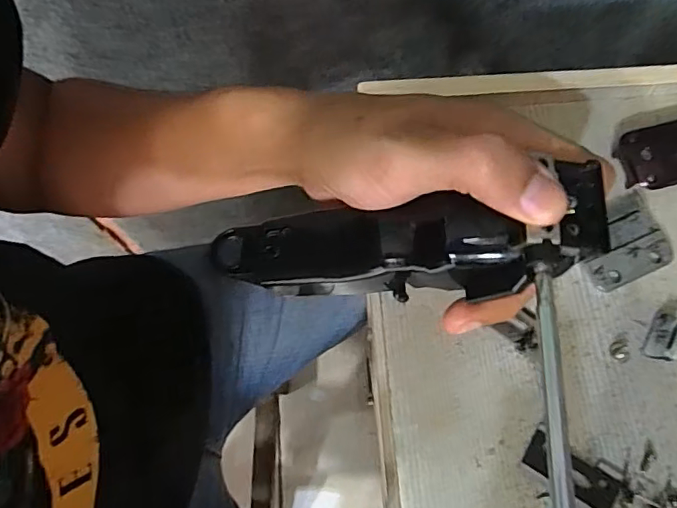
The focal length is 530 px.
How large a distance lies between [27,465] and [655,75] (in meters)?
0.443

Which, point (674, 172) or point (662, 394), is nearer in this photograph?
point (662, 394)

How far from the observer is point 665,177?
25.2 cm

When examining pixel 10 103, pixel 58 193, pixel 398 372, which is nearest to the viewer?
pixel 398 372

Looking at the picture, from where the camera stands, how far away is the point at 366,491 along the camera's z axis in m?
1.027

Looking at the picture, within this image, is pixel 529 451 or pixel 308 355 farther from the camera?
pixel 308 355

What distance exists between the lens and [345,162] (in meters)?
0.205

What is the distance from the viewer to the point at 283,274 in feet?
0.806

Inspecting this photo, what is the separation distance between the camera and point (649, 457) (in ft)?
0.720

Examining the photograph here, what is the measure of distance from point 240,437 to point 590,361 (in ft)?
3.209

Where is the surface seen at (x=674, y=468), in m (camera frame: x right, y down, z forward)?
(0.144, 0.092, 0.217)

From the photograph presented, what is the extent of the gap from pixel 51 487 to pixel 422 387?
0.279m

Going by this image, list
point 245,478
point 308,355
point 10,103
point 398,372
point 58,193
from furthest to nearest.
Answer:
point 245,478 → point 308,355 → point 58,193 → point 10,103 → point 398,372

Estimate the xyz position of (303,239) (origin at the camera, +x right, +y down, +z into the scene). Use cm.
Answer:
(-1.4, -0.7, 24.4)

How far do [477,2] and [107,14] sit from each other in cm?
35.2

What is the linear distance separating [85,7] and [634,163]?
48.3cm

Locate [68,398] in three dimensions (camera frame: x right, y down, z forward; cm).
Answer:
(-18.1, 9.8, 39.4)

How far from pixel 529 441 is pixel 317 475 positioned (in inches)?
35.27

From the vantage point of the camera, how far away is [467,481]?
0.224 meters

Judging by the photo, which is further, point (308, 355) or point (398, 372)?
point (308, 355)

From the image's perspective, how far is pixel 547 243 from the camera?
17.4cm

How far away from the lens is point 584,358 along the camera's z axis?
0.237 metres

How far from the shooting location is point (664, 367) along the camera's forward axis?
0.232m
